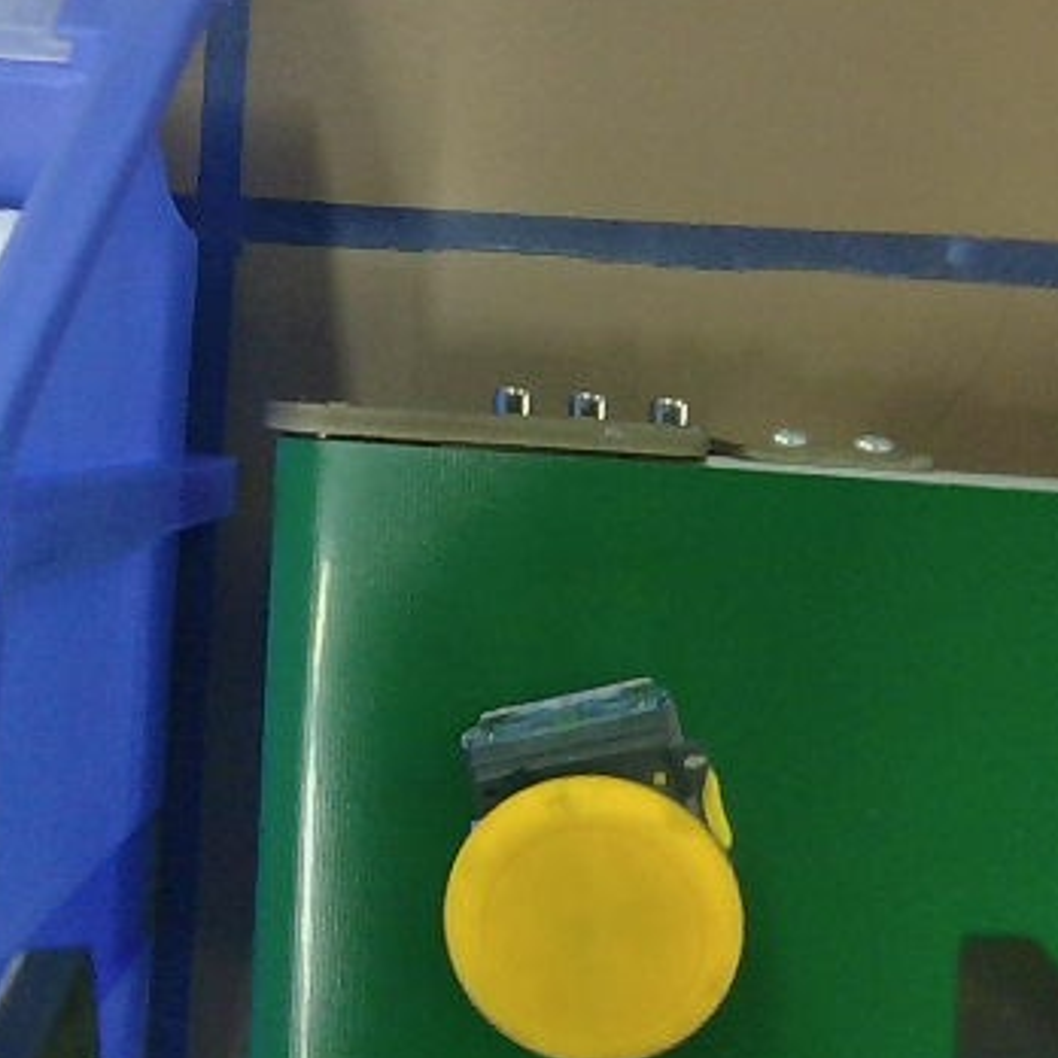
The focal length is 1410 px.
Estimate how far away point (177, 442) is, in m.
0.32
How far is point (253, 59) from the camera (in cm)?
32.6
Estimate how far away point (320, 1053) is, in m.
0.26
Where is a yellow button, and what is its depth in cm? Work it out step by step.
Position in the image: (591, 892)
Edges: (445, 921), (743, 921)
Apparent span = 743 - 445 = 298 px
Physical span ≈ 4.7 cm
Distance = focal length × physical span / apparent span = 1410 × 4.7 / 298 = 22.2 cm
